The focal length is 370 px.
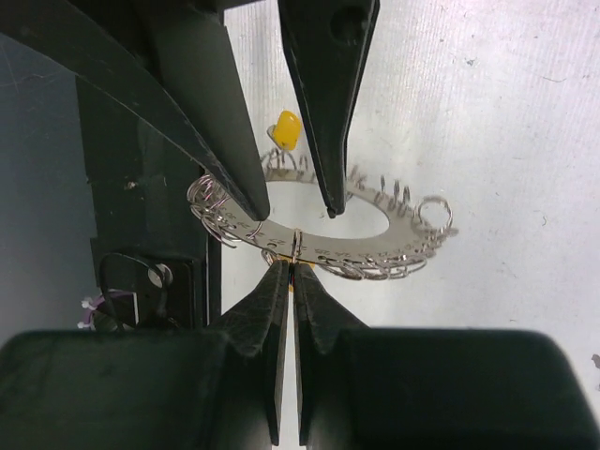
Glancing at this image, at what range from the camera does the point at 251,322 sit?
0.083 m

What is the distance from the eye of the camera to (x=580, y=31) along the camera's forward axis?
0.295 m

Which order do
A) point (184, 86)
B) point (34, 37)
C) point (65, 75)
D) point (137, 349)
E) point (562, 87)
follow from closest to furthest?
point (137, 349)
point (34, 37)
point (184, 86)
point (562, 87)
point (65, 75)

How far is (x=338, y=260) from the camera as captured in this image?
16.0 centimetres

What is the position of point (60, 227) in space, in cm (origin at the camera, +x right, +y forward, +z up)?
(-28.3, 43.5, -0.4)

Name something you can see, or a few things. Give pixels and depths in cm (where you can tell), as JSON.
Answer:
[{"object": "yellow-headed key", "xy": [286, 129], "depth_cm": 35.6}, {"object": "keyring", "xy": [384, 246]}]

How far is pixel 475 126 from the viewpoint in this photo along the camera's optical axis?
328 mm

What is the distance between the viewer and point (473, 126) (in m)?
0.328

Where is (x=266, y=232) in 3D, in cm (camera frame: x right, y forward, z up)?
(-1.4, 17.1, -0.4)

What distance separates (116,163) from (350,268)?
1.090 ft

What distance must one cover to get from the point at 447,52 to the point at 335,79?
0.912 feet

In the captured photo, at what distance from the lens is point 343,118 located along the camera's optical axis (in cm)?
10.1

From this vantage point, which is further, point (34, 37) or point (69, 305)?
point (69, 305)

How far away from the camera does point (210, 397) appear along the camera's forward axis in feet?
0.122

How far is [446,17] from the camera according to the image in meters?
0.307

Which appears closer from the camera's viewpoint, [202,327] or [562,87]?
[562,87]

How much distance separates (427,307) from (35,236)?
467 mm

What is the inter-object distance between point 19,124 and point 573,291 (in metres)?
0.605
